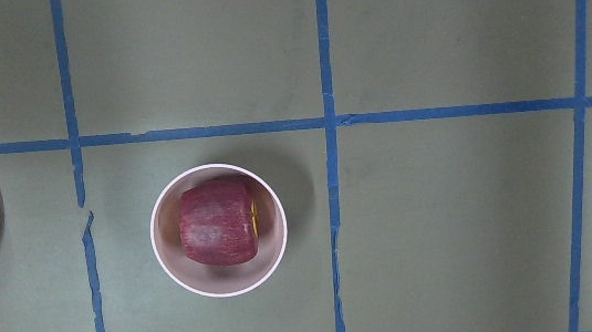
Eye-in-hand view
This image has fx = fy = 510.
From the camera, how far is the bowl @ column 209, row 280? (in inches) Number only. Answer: 18.6
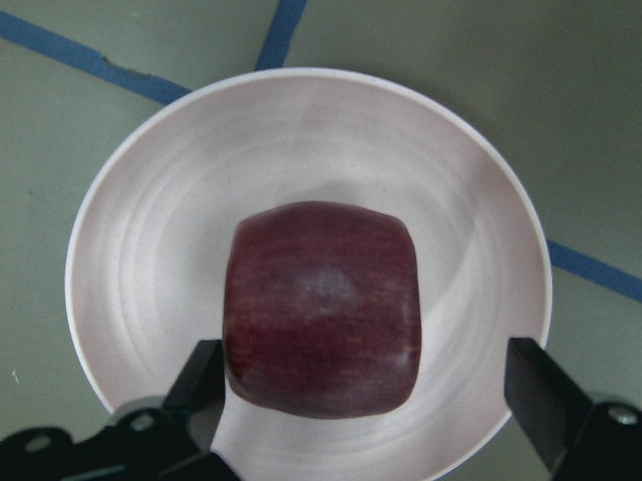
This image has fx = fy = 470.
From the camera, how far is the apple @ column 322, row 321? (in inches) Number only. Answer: 5.3
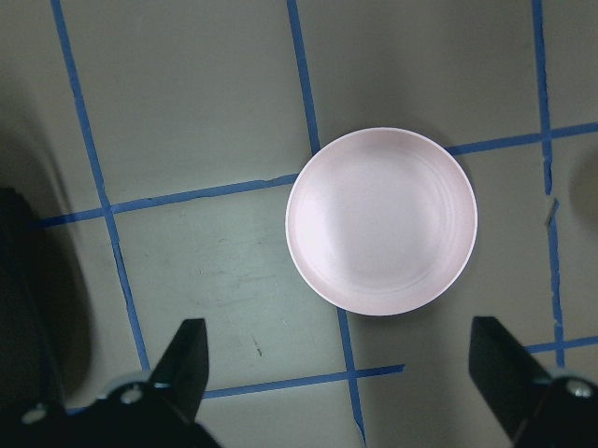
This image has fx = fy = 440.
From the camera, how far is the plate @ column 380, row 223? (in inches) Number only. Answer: 18.6
